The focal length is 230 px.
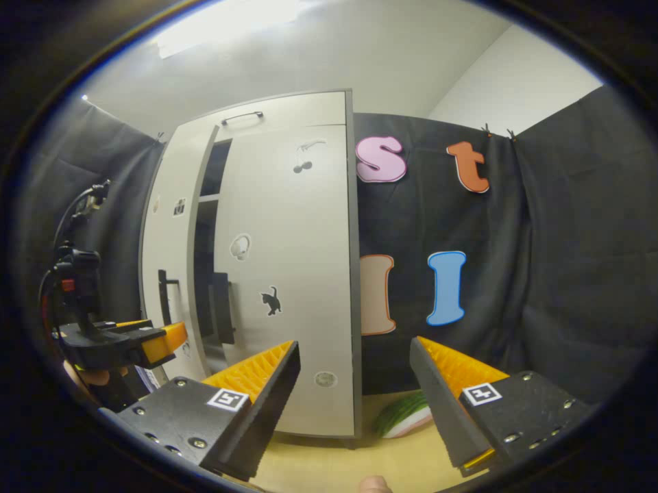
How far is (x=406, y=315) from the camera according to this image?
0.702m

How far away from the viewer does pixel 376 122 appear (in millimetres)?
764

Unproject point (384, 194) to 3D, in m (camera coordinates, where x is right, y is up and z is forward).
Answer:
(0.191, 0.208, 0.735)

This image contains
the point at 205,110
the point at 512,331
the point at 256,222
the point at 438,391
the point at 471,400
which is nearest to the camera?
the point at 471,400

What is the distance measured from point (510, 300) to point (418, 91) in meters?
2.272

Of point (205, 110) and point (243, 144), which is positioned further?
point (205, 110)

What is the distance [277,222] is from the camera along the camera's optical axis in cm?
40.5

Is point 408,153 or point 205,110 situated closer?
point 408,153

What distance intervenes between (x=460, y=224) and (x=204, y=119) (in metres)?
0.958

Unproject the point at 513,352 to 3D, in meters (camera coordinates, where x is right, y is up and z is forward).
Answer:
(0.854, -0.571, 0.647)

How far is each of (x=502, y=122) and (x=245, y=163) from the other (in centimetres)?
161.8

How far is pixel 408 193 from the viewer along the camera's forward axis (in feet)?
2.459

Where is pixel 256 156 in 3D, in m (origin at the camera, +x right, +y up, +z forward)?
(-0.157, 0.216, 0.414)

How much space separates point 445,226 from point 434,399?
0.805 meters

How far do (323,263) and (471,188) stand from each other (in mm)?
795

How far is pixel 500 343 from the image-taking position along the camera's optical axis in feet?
2.277

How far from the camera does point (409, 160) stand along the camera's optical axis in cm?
76.2

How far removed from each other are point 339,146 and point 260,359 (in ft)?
1.454

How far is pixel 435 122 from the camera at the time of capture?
79.9 cm

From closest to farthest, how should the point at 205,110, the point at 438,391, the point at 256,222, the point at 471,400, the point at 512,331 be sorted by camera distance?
the point at 471,400
the point at 438,391
the point at 256,222
the point at 512,331
the point at 205,110

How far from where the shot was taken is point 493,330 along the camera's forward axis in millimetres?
707

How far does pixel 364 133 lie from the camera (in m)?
0.749

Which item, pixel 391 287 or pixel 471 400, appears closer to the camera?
pixel 471 400
